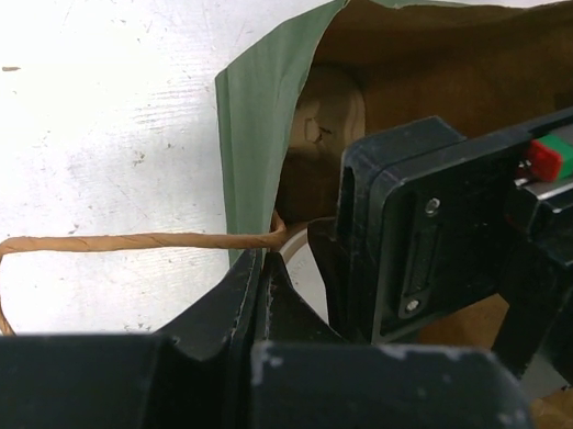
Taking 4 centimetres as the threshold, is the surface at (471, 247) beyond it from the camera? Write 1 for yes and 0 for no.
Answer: 1
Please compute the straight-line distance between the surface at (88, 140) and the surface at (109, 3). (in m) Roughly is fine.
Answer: roughly 0.11 metres
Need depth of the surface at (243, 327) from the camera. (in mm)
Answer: roughly 81 millimetres
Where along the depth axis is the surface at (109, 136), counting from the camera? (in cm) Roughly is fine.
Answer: roughly 34 centimetres
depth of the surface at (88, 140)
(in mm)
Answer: roughly 340 millimetres
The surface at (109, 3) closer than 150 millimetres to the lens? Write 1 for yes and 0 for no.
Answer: 0
